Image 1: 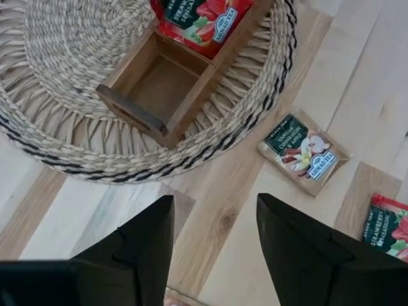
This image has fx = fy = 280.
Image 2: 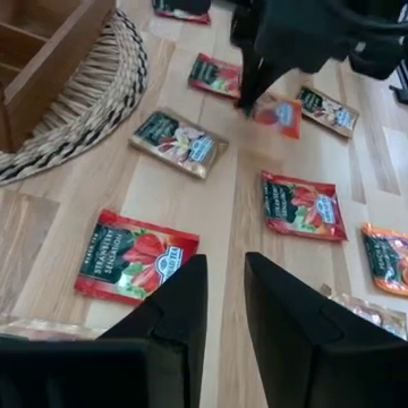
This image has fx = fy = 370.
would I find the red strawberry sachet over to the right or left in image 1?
Right
